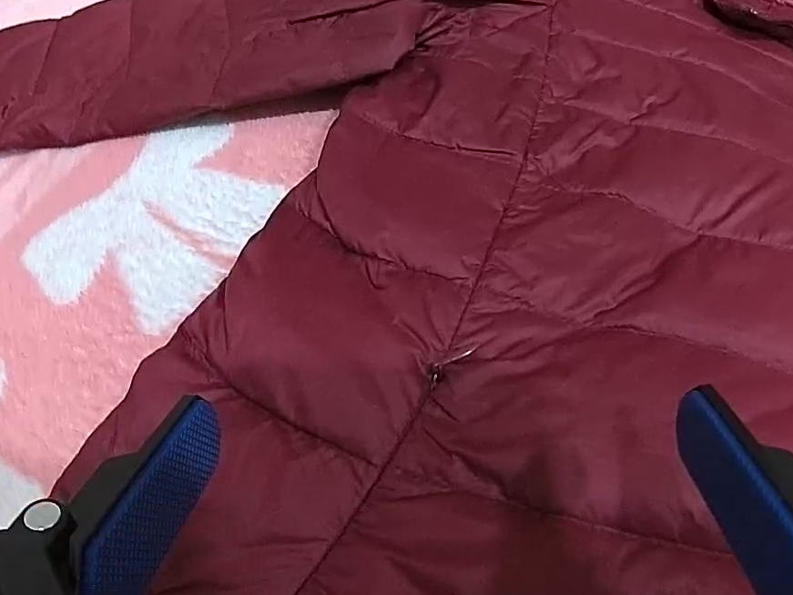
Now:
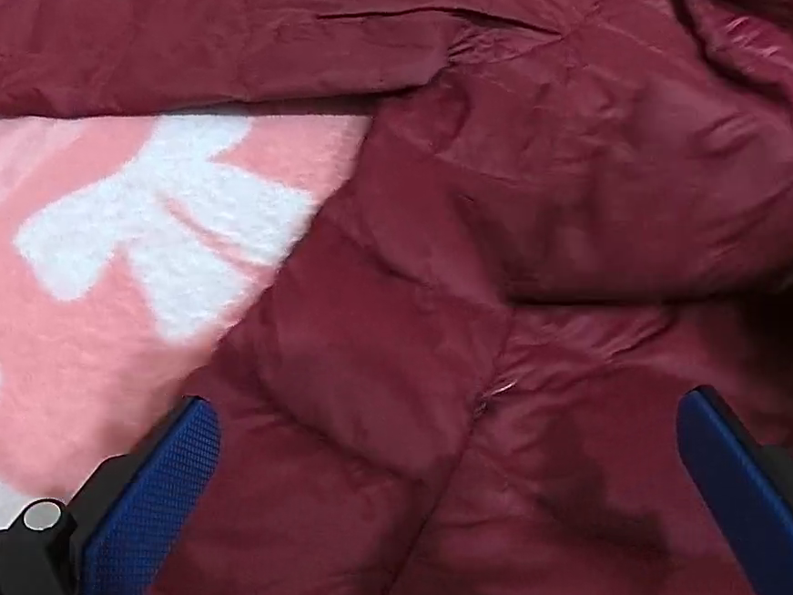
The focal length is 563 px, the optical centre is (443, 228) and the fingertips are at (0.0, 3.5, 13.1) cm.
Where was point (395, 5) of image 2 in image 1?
out of view
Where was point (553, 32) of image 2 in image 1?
[536, 3]
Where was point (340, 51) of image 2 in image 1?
[308, 50]
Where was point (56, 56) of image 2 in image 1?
[59, 94]
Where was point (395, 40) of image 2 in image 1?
[360, 32]
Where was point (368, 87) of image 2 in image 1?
[333, 80]
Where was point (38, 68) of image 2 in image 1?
[42, 106]
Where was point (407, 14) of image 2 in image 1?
[375, 6]
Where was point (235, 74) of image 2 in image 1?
[212, 86]
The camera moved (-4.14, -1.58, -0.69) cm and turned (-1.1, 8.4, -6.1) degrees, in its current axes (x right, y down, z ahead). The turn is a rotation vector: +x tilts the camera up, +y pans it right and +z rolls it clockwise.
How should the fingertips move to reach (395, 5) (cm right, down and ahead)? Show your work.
Match in image 1: out of view, so can't triangulate
Estimated depth ≈ 26.5 cm
Right of the camera ≈ -2.4 cm
Down from the camera ≈ -11.2 cm
Offset = (right, down, depth) - fingertips = (-2.4, -11.2, 26.5) - (0.0, 3.5, 13.1) = (-2.4, -14.7, 13.4) cm
Between the fingers? no
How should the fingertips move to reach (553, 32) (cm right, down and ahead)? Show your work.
Match in image 1: (536, 3)
Lens distortion: large, but it mostly cancels out here
Without the rotation = (536, 3) rotated by (1.1, -8.4, 6.1) degrees = (477, 1)
Disparity in x = 477 - 553 = -76 px
Pixels from centre = 477 - 443 = 34 px
Depth = (focal length × move right - pixels from centre × move ahead) / disparity = (563 × (-4.14) - 34 × (-0.69)) / (-76) = (-2330.82 - (-23.46)) / (-76) = -2307.36 / (-76) = 30.4 cm
Right of the camera ≈ 6.3 cm
Down from the camera ≈ -11.2 cm
Offset = (right, down, depth) - fingertips = (6.3, -11.2, 30.4) - (0.0, 3.5, 13.1) = (6.3, -14.7, 17.3) cm
Between the fingers? no
